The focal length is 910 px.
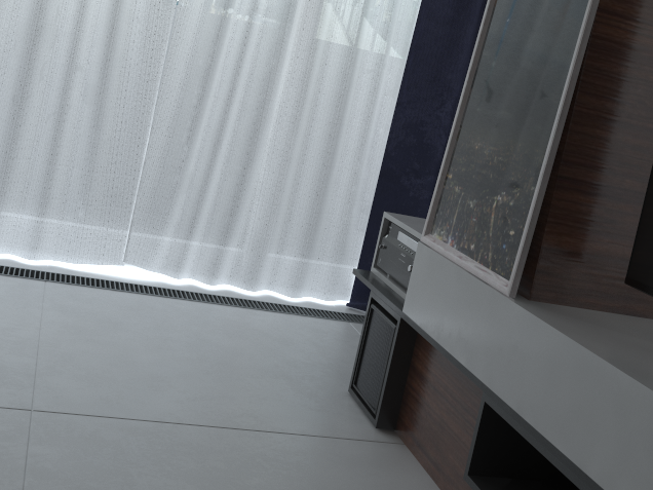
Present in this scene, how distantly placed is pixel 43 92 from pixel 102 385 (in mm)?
1286

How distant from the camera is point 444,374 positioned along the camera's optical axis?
2225mm

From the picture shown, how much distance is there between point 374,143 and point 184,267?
34.2 inches

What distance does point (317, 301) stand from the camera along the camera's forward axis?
362 centimetres

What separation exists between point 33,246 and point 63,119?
0.45 metres

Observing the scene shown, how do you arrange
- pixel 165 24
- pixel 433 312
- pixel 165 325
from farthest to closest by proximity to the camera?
pixel 165 24, pixel 165 325, pixel 433 312

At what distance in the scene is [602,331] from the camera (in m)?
1.76

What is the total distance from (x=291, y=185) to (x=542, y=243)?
5.65 ft

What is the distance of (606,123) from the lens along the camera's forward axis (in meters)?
1.85

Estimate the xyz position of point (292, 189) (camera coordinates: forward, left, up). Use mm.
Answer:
(3495, 132, 213)

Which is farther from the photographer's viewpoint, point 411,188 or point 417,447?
point 411,188

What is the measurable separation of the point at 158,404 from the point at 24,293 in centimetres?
85

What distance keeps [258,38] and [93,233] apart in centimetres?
92

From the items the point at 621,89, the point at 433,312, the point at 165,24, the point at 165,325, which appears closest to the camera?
the point at 621,89

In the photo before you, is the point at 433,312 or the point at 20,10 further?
the point at 20,10

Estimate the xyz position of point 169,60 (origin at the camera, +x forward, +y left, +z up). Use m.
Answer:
(3.22, 0.56, 0.66)

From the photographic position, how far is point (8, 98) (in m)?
3.12

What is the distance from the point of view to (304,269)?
352 cm

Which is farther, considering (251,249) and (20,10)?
(251,249)

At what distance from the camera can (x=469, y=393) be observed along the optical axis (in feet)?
6.86

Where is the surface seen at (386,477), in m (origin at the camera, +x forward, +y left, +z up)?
(2.17, -0.14, -0.53)

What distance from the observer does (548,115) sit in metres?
1.87

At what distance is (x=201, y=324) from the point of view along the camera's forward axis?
9.84 feet
